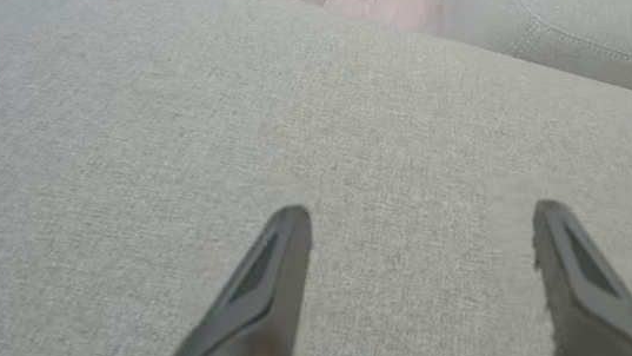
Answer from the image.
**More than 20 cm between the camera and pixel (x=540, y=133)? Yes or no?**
Yes

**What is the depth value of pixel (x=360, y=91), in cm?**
~34.1 cm

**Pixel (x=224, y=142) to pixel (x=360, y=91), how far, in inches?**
~3.7 in

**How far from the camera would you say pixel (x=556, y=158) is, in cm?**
~31.2 cm

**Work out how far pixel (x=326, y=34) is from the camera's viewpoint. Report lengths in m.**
~0.404 m

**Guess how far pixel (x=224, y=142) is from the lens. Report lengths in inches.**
~11.3 in

